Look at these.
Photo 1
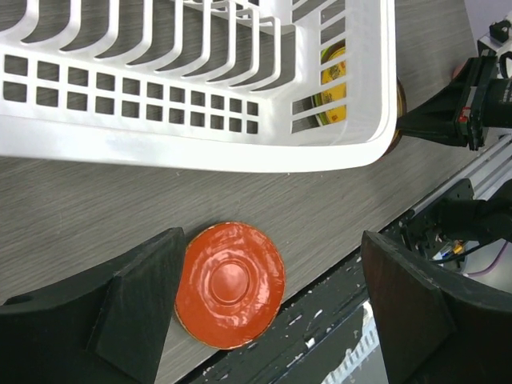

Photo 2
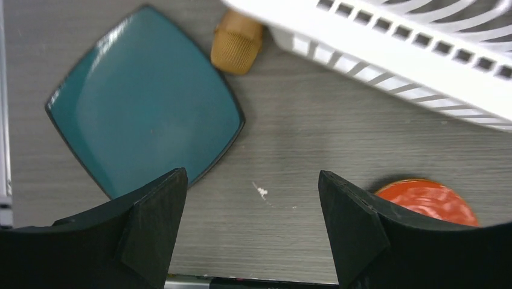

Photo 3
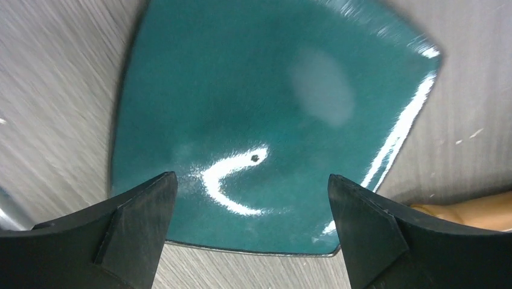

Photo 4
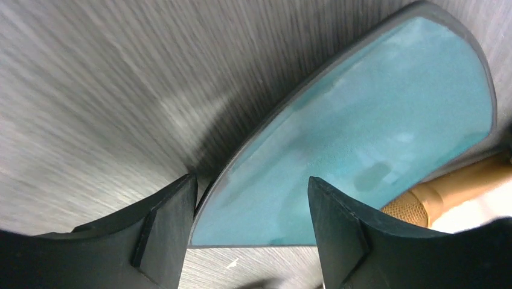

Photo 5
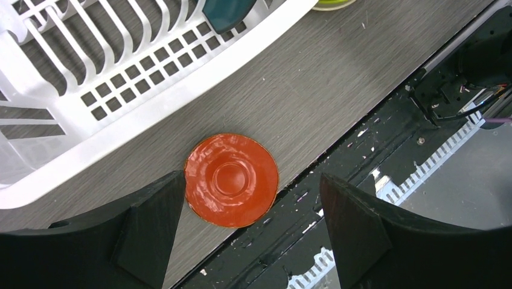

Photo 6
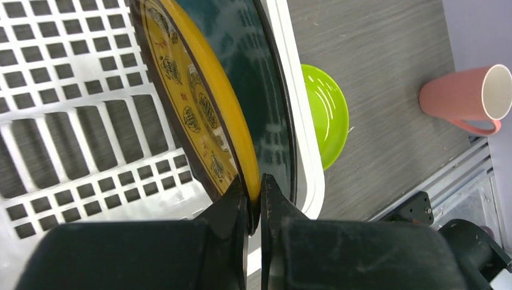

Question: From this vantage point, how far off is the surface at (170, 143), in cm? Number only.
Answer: 30.5

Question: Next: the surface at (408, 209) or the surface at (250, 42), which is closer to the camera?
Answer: surface at (250, 42)

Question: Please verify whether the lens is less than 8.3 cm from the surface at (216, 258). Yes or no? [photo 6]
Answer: Yes

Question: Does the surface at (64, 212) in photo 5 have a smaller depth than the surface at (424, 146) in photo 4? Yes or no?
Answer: No

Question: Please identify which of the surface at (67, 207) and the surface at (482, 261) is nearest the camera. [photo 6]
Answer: surface at (67, 207)

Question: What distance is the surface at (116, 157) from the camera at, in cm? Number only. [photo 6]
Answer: 28.5

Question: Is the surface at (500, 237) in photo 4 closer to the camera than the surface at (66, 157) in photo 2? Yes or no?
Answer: Yes

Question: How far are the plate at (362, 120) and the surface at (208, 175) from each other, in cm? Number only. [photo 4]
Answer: 9.3

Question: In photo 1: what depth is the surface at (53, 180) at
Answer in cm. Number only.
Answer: 28.1

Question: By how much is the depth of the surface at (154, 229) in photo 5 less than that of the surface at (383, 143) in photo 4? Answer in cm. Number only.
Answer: 5.9

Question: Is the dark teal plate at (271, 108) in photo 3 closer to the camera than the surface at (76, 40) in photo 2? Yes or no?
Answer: Yes

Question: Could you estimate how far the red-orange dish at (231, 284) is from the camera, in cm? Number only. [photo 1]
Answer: 33.8

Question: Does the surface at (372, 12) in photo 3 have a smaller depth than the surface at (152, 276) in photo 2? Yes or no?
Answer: No

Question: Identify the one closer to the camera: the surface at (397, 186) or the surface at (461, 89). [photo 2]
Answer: surface at (461, 89)

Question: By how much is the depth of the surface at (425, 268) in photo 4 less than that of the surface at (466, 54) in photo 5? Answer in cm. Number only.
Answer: 30.6

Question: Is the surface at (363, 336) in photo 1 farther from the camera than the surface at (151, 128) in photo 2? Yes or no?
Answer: Yes

